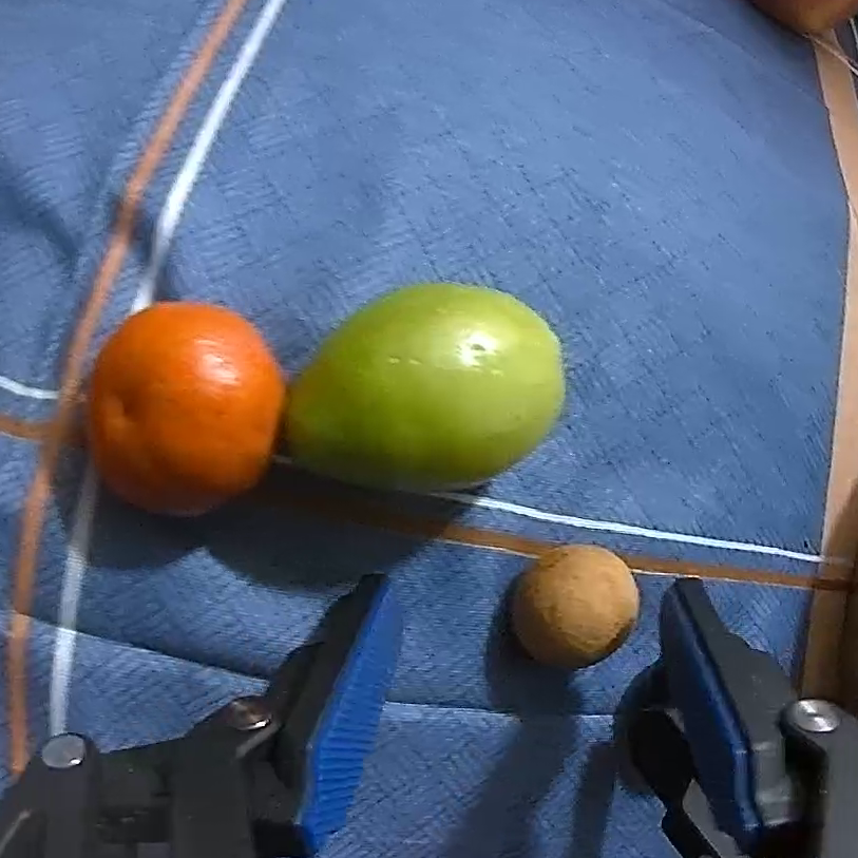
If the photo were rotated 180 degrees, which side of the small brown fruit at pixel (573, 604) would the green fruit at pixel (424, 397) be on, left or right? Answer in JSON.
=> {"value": "right"}
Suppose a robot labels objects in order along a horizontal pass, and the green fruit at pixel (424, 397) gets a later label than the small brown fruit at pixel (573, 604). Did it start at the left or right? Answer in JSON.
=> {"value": "right"}
